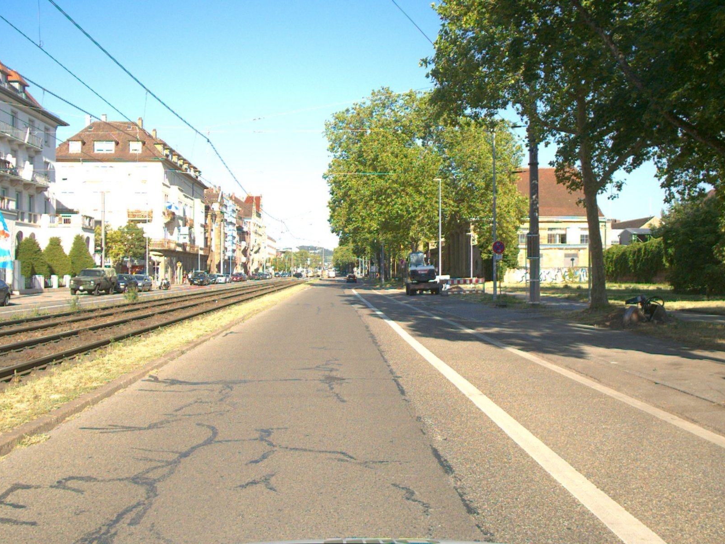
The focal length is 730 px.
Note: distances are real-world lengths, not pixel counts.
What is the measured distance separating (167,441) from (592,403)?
208 inches

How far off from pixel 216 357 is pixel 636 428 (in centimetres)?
762

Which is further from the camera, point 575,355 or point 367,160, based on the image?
point 367,160

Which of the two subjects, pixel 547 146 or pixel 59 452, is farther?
pixel 547 146

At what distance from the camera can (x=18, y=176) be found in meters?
64.8

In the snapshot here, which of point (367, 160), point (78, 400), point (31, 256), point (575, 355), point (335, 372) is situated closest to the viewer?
point (78, 400)

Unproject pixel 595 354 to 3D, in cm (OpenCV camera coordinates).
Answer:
(450, 152, 1427)

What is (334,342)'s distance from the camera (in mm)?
16398

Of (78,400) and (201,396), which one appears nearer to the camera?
(78,400)

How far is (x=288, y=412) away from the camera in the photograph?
8020 millimetres

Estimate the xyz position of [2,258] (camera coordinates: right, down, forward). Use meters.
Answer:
(-23.62, -0.85, 47.37)

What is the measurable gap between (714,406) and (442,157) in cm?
6038

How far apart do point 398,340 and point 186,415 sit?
9651 mm

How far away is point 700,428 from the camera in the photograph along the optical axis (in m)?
7.85

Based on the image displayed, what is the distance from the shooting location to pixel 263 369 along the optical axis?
1148cm

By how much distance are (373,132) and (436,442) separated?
208ft

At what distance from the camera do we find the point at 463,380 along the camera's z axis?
10702mm

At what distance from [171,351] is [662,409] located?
8.16 metres

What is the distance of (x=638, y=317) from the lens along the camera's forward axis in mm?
19385

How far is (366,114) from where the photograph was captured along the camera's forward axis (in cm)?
6762

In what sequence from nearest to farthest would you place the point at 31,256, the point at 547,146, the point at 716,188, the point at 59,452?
the point at 59,452
the point at 716,188
the point at 547,146
the point at 31,256

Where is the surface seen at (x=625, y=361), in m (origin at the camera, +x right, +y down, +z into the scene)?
(4.67, 1.51, 13.13)

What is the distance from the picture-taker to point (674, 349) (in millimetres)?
14840
